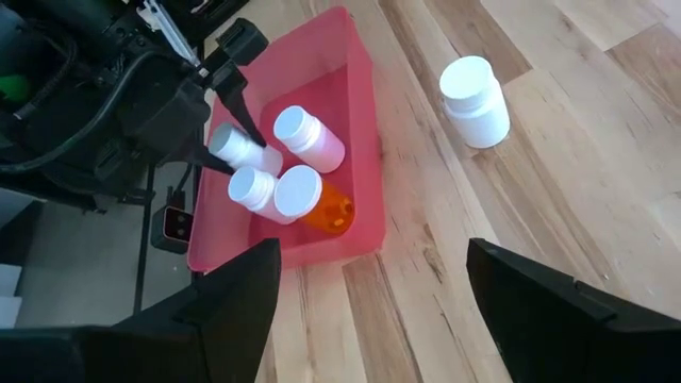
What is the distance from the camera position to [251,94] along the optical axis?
17.76 inches

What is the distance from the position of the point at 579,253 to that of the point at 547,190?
48mm

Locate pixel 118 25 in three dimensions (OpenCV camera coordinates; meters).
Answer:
(-0.161, -0.118, 0.241)

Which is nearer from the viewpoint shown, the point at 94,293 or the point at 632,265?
the point at 632,265

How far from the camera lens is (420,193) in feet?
0.989

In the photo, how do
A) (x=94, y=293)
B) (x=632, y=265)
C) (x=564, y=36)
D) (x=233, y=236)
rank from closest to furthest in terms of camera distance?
(x=632, y=265) < (x=564, y=36) < (x=233, y=236) < (x=94, y=293)

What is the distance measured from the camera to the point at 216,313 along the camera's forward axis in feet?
0.208

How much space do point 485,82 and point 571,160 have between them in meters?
0.088

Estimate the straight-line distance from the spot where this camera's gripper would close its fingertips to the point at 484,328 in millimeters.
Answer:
171

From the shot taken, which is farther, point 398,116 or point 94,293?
point 94,293

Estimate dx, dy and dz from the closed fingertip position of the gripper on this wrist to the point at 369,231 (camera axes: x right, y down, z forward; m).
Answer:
(0.008, 0.012, 0.164)

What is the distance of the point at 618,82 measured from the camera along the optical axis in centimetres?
25.1

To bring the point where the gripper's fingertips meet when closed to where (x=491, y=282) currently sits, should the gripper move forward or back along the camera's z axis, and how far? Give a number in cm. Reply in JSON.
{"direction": "back", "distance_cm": 1.7}

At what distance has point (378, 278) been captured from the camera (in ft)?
0.961

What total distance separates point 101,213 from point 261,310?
3.182 m

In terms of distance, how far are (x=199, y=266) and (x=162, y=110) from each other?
15.5 centimetres

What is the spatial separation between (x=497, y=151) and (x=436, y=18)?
18.0 centimetres

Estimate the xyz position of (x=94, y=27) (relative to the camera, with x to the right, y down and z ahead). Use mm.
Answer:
(-172, -113, 233)

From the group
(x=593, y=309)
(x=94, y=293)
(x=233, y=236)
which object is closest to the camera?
(x=593, y=309)

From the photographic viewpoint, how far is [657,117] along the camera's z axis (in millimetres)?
230

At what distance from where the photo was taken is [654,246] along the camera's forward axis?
0.206 m

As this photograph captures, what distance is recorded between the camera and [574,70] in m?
0.271

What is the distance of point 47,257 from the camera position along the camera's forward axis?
9.498 ft

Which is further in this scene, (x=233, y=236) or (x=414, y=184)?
(x=233, y=236)

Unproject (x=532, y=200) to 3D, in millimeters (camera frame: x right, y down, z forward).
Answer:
(136, 6, 252)

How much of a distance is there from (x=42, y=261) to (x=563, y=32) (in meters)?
3.901

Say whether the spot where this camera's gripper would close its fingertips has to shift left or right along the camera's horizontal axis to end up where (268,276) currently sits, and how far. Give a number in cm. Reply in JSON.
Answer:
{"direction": "left", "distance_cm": 3.1}
